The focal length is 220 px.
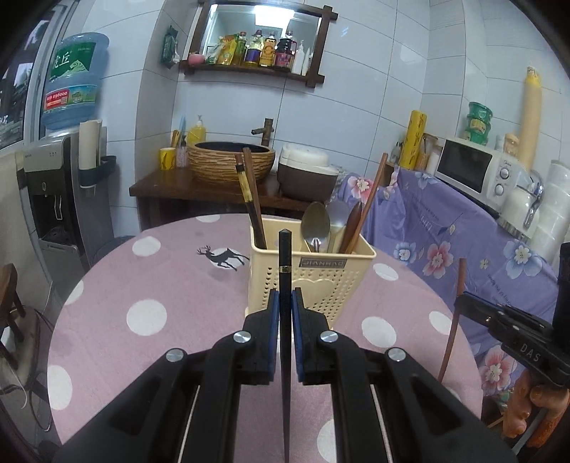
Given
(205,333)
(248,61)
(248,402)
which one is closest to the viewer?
(248,402)

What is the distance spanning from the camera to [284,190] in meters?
0.812

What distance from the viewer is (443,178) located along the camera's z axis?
2.787 ft

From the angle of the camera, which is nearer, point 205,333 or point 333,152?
point 205,333

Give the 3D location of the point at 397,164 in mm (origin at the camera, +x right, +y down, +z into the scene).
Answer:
(674, -453, 1141)

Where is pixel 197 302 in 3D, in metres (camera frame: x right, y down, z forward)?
(-0.141, 0.100, 0.320)

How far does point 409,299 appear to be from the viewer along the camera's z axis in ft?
1.348

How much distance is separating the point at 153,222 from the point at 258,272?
784mm

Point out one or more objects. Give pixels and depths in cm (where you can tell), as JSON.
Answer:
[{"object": "purple flowered cloth", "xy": [445, 232], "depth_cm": 71.5}, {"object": "water dispenser", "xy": [53, 170]}, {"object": "rice cooker", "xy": [306, 170], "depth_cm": 72.7}, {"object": "microwave", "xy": [470, 167]}, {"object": "cream utensil basket", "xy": [331, 284], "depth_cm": 24.7}, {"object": "pink dotted table", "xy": [142, 284], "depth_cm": 31.7}]

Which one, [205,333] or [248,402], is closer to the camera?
[248,402]

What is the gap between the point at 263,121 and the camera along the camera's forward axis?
3.452ft

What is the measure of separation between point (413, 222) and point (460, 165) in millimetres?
381

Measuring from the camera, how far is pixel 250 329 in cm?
8.5

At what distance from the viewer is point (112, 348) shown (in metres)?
0.200

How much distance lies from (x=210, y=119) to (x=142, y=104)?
43.5 centimetres

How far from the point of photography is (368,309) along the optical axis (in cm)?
37.2

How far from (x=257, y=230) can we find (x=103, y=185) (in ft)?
2.899

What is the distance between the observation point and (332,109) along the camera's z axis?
1054 mm
